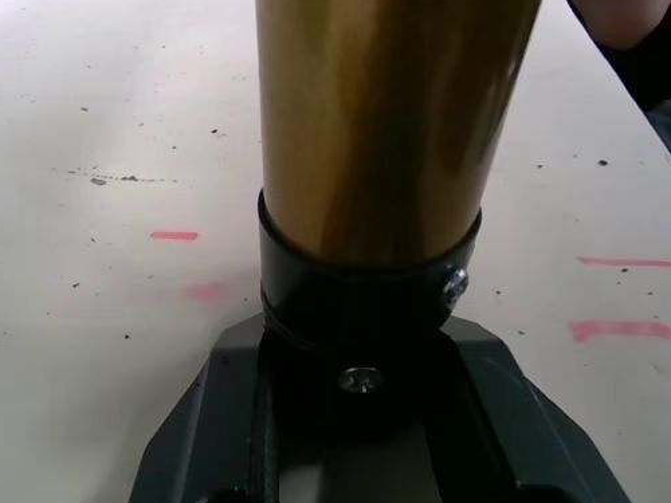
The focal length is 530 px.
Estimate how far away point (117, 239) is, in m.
0.123
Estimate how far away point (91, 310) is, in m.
0.108
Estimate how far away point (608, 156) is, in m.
0.147
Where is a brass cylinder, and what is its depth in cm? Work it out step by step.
Pixel: (379, 191)
Edges: (262, 110), (503, 110)
Size in the image = 503 − 262 = 241 px
Real size ≈ 2.7 cm
Depth = focal length × real size / size in the image = 530 × 2.7 / 241 = 5.9 cm
